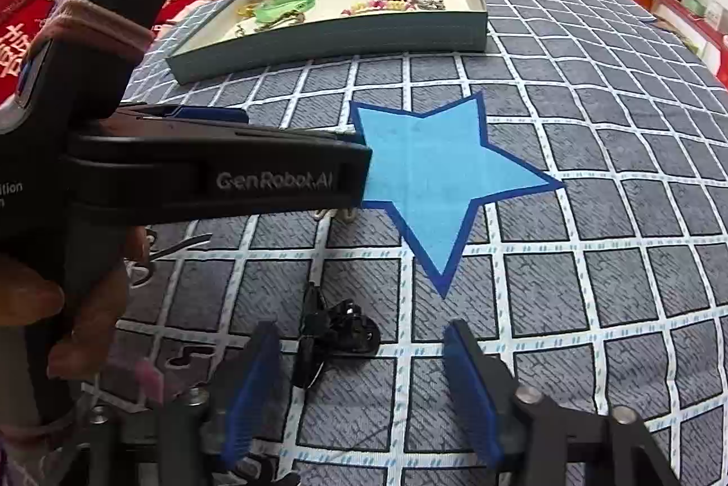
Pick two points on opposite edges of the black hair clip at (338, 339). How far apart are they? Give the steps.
Real size: about 3.0 cm
Edge pixels: (299, 334), (378, 346)
Apparent size = sqrt((378 - 299)^2 + (346 - 334)^2) = 80 px
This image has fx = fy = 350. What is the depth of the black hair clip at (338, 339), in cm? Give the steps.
Distance = focal length * real size / apparent size = 350 * 3.0 / 80 = 13.1 cm
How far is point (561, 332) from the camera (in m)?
0.117
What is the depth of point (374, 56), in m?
0.248
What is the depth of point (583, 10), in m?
0.277
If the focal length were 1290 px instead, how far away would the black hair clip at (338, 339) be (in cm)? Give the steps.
Distance = focal length * real size / apparent size = 1290 * 3.0 / 80 = 48.4 cm
